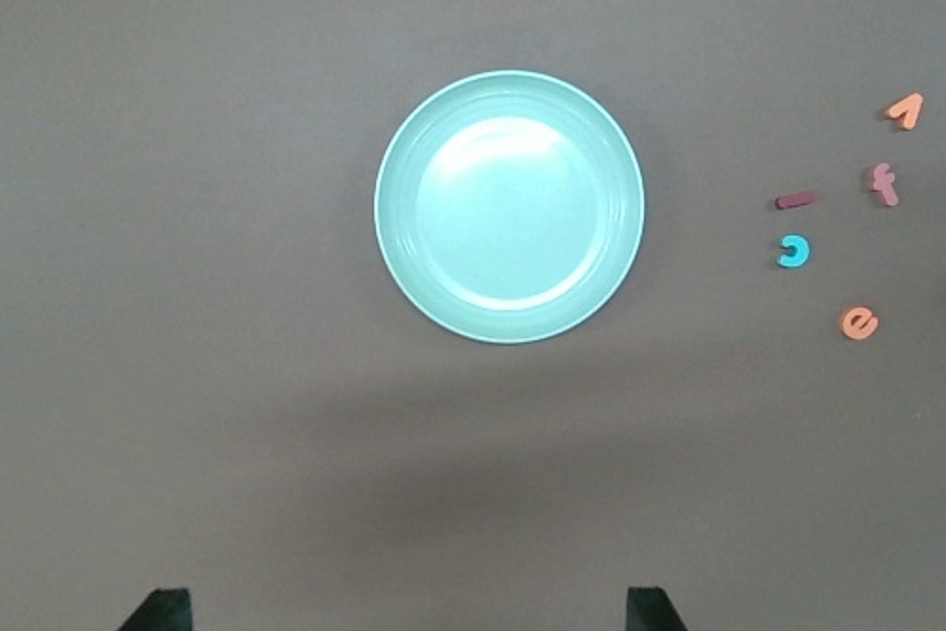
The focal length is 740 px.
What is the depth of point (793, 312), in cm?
57.2
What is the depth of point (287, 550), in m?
0.608
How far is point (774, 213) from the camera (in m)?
0.561
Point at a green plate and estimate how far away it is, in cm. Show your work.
Position in the image: (510, 185)
Edge pixels: (509, 71), (509, 343)
Size in the image = 343 - 71 = 272 px
Physical size ~ 19.9 cm
Depth = focal length * physical size / size in the image = 740 * 19.9 / 272 = 54.1 cm
